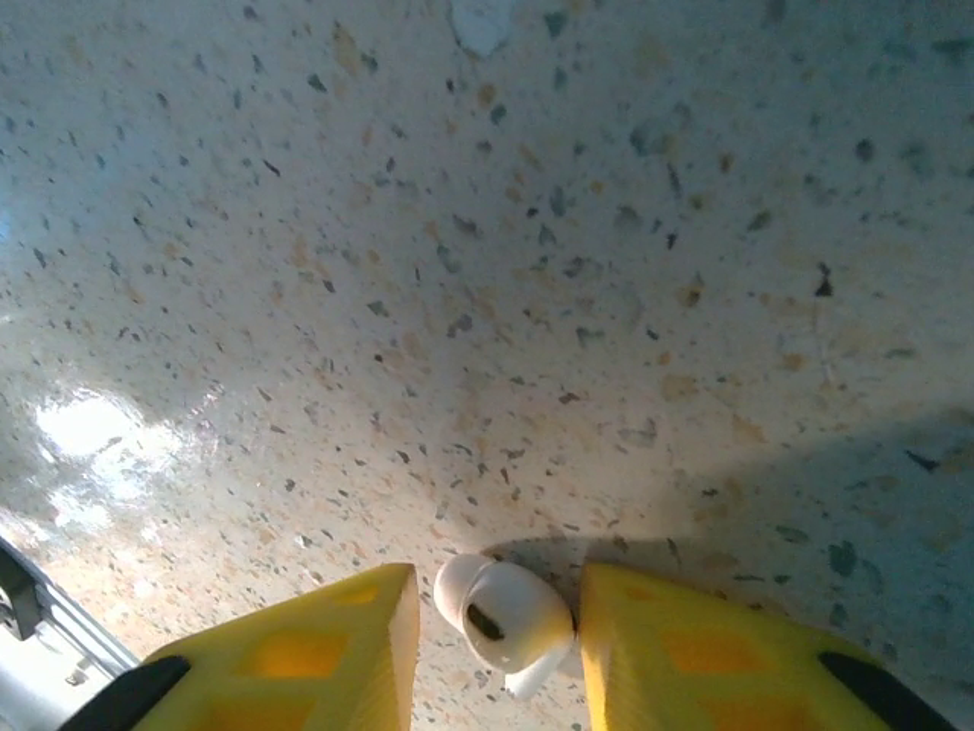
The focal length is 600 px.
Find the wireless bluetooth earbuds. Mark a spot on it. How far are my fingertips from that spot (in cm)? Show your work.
Where the fingertips would meet: at (498, 593), depth ≈ 9.3 cm
Wireless bluetooth earbuds: at (502, 617), depth ≈ 9.0 cm
Ahead = object depth - fingertip depth = 9.0 - 9.3 = -0.3 cm
Right of the fingertips ≈ 0.1 cm
Down from the fingertips ≈ 0.3 cm
Straight-line distance = √(ahead² + right² + down²) = √((-0.3)² + 0.1² + 0.3²) = 0.4 cm
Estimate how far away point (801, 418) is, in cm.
6.4
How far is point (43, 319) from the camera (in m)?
0.140
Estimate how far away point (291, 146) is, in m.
0.080
